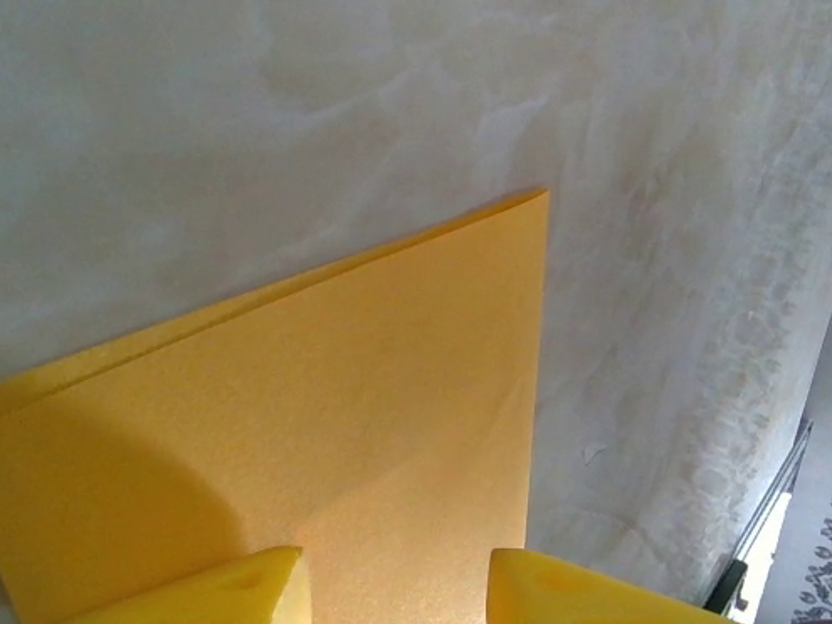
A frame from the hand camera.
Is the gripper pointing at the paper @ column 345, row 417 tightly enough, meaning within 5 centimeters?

yes

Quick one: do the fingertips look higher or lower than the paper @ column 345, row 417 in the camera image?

lower

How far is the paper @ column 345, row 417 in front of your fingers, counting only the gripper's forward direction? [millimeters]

approx. 11 millimeters

